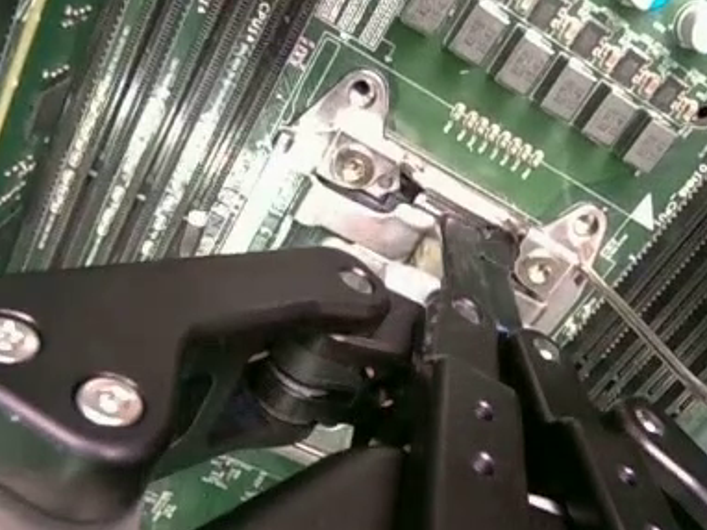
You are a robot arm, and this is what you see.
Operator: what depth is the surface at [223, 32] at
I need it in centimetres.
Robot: Approx. 14.1 cm
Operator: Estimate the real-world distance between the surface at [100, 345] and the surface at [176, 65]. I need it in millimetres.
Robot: Approx. 82 mm
